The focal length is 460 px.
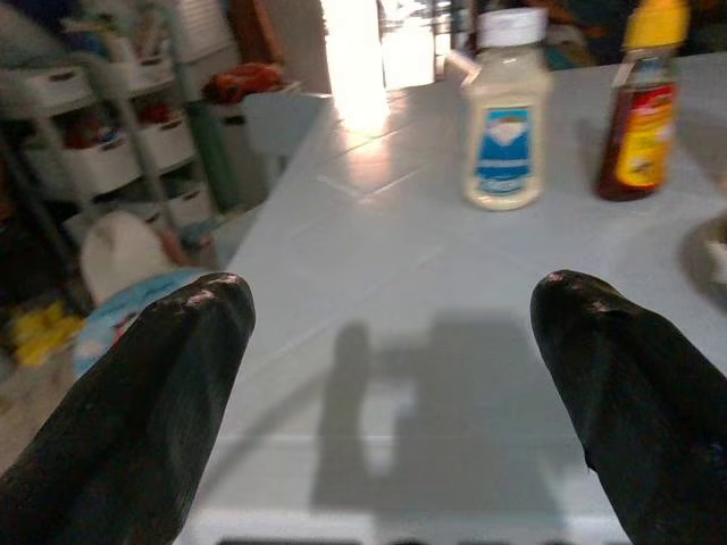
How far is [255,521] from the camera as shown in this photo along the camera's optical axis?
0.18m

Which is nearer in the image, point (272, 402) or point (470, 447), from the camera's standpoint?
point (470, 447)

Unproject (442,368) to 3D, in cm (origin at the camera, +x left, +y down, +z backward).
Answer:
(-3.8, 5.0, -23.3)

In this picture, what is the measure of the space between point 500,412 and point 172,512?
0.548 ft

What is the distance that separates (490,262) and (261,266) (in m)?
0.16

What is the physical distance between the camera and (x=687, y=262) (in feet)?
0.93

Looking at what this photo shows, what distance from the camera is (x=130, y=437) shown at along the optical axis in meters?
0.06

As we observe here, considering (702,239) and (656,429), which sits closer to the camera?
(656,429)

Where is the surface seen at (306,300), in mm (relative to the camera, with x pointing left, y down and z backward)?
(39, 19, -297)

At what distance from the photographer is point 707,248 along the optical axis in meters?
0.29

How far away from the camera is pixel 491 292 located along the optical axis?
281 millimetres

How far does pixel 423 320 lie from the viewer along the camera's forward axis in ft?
0.87

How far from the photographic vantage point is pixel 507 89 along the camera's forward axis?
1.024 feet

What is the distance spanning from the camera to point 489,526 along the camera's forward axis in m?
0.17

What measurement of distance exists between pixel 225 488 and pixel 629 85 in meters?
0.35

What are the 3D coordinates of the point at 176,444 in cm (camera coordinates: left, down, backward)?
(2.8, 2.6, -6.8)

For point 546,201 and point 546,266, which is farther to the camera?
point 546,201

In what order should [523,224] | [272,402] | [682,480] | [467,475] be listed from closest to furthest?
1. [682,480]
2. [467,475]
3. [272,402]
4. [523,224]

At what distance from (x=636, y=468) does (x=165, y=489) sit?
0.07m

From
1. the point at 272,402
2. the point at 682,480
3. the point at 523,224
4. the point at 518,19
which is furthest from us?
the point at 523,224

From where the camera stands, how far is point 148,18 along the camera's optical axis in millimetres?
1453

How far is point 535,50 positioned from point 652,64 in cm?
7.8

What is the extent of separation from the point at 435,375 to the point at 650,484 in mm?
167
